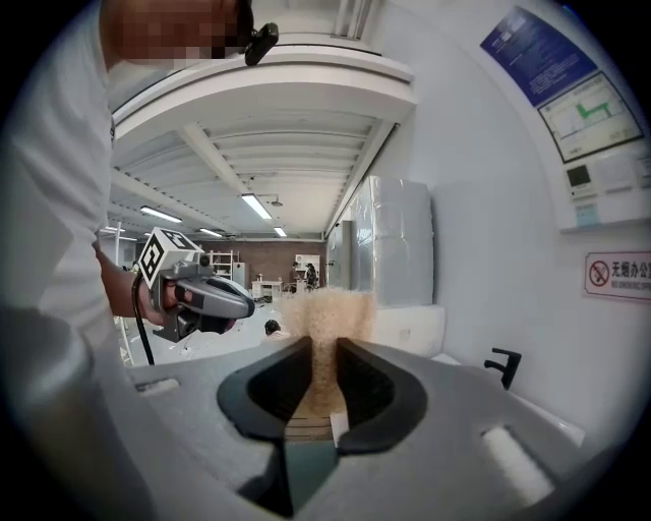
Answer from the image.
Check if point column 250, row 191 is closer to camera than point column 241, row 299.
no
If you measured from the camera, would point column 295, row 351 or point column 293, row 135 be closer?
point column 295, row 351
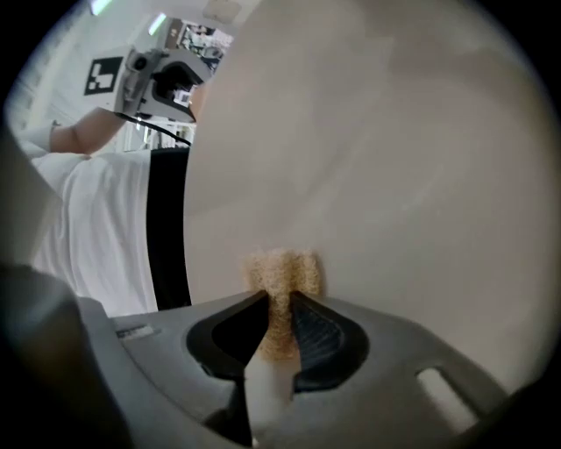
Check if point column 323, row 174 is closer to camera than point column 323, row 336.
no
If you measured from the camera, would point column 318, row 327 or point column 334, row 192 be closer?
point column 318, row 327
